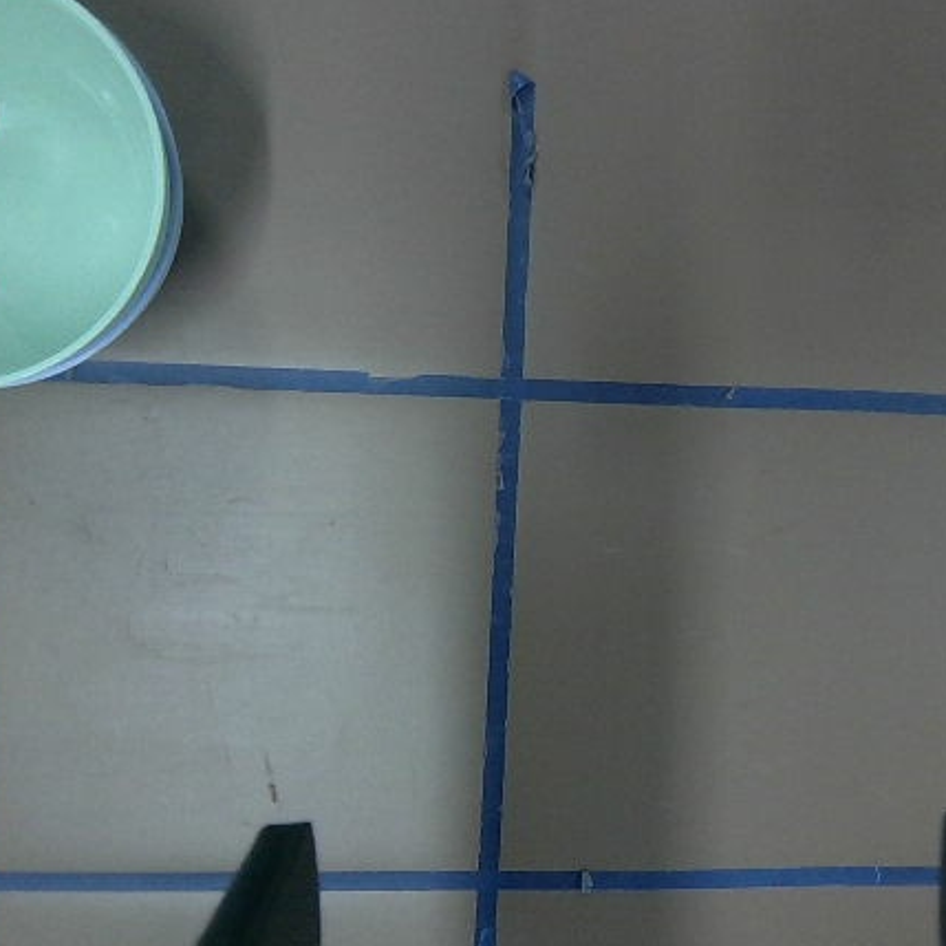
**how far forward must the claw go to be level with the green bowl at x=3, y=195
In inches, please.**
Around 10.9 inches.

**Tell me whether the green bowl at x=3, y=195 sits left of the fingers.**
Yep.

